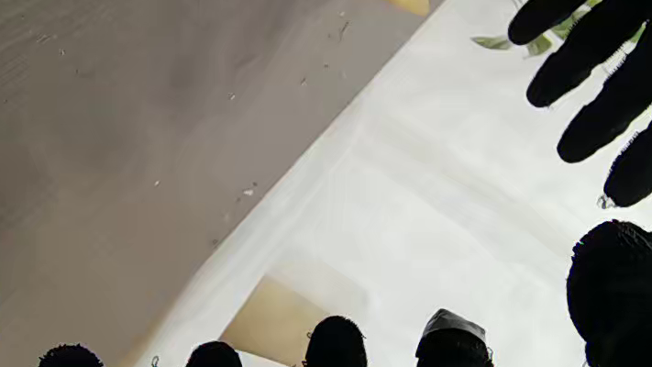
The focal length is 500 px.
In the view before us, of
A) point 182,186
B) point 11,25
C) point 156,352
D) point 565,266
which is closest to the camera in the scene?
point 11,25

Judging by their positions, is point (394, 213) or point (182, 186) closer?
point (182, 186)

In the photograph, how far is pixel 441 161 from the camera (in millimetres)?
695

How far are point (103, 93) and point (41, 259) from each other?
0.094 meters

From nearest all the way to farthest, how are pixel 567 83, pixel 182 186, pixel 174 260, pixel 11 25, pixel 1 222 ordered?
1. pixel 11 25
2. pixel 1 222
3. pixel 567 83
4. pixel 182 186
5. pixel 174 260

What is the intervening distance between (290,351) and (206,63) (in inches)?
15.13

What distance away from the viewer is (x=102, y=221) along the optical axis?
0.851ft

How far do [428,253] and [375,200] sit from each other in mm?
93

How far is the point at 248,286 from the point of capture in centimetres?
56.7

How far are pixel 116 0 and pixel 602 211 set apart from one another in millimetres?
710

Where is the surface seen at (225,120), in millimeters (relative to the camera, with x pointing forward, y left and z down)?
(318, 64, -40)

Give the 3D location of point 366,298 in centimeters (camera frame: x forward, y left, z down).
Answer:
(58.2, -4.6, 13.3)

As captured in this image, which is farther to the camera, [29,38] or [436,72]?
[436,72]

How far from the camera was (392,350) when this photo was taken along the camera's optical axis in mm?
560

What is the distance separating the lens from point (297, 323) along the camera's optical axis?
0.558m

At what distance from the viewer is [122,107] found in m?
0.206

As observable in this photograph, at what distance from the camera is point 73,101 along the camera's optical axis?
0.579 feet

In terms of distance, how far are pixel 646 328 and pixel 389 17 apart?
519 mm

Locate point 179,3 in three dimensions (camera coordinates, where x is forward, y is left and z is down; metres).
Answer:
(0.192, 0.057, -0.070)

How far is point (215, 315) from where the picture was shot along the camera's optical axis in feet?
1.805

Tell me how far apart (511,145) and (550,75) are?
0.495 m

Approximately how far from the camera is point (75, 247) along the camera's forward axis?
0.831 ft

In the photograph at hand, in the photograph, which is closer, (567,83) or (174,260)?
(567,83)
